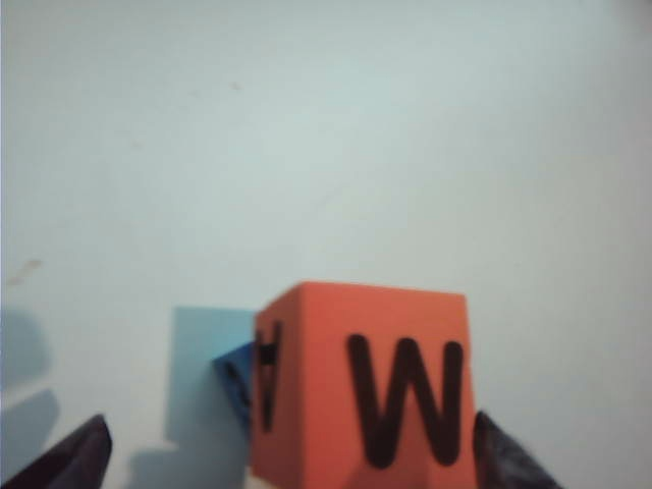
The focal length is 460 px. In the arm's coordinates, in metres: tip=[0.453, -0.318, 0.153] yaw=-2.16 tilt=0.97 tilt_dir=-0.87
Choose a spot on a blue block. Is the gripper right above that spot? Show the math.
Blue block: pixel (236, 381)
Going straight down, the gripper lands at: (208, 437)
Error right in the picture ~ 0.004 m
Error up in the picture ~ 0.019 m
Picture right, in the arm's axes = (cos(yaw), sin(yaw)) = (cos(-2.16), sin(-2.16)) = (-0.556, -0.831)
Picture up, in the arm's axes = (-sin(yaw), cos(yaw)) = (0.831, -0.556)
Move = error right * picture right + error up * picture up = 0.004 * (-0.556, -0.831) + 0.019 * (0.831, -0.556) = (0.014, -0.014) m
Goal = tip + move = (0.453, -0.318) + (0.014, -0.014) = (0.467, -0.332) m
Distance to move = sqrt(0.014**2 + (-0.014)**2) = 0.01980 m
Lined up (within 0.02 m)? 0.01980 < 0.02, so yes
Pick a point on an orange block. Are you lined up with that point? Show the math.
Orange block: pixel (366, 398)
Going straight down, the gripper lands at: (208, 437)
Error right in the picture ~ 0.021 m
Error up in the picture ~ 0.008 m
Picture right, in the arm's axes = (cos(yaw), sin(yaw)) = (cos(-2.16), sin(-2.16)) = (-0.556, -0.831)
Picture up, in the arm's axes = (-sin(yaw), cos(yaw)) = (0.831, -0.556)
Move = error right * picture right + error up * picture up = 0.021 * (-0.556, -0.831) + 0.008 * (0.831, -0.556) = (-0.005, -0.022) m
Goal = tip + move = (0.453, -0.318) + (-0.005, -0.022) = (0.448, -0.340) m
Distance to move = sqrt((-0.005)**2 + (-0.022)**2) = 0.023 m
Lined up (within 0.02 m)? 0.023 >= 0.02, so no
